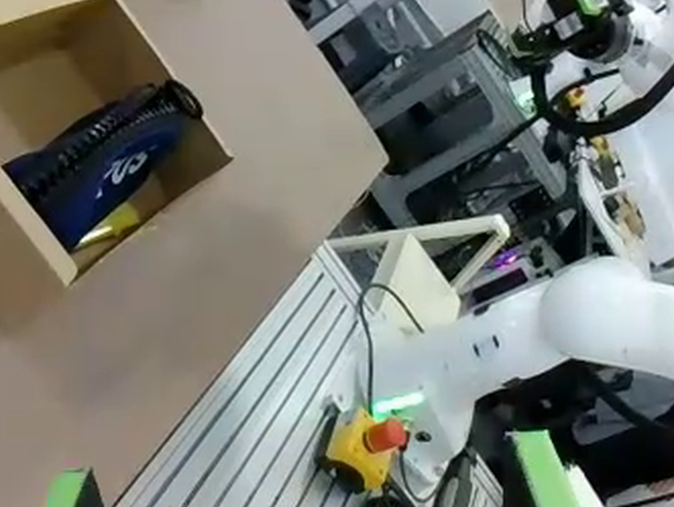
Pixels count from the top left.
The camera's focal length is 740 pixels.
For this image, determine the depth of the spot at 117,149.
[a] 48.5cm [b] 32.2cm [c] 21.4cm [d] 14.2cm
a
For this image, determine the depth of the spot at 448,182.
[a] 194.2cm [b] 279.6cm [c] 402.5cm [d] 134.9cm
b
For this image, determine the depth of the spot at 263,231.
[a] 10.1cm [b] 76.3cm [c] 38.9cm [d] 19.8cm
b
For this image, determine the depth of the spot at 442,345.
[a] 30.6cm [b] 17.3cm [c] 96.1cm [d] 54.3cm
c
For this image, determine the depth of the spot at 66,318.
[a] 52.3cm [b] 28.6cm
a
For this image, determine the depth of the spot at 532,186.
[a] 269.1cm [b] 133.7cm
a
